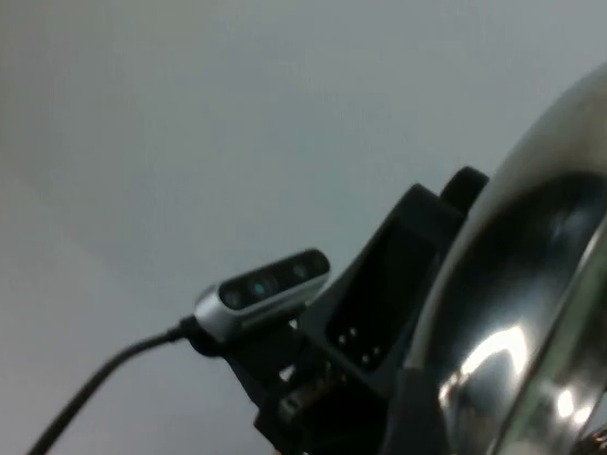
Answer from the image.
<question>How far are the surface at [549, 323] and the surface at [585, 269] from each other (cm)? Digits only.</question>
<answer>1.3</answer>
<question>Does the camera see the lid at [531, 321] at a greater distance than the surface at [285, 453]?</question>
<answer>Nope.</answer>
<question>In terms of distance to the camera, which is greater: the surface at [518, 346] or the surface at [277, 408]?</question>
<answer>surface at [277, 408]</answer>
<question>How far from the camera would you say the surface at [553, 391] is (cm)? Digits only.</question>
<answer>13.1</answer>
<question>Find the depth of the surface at [585, 269]. Give it in cm. Digits only.</question>
<answer>13.4</answer>
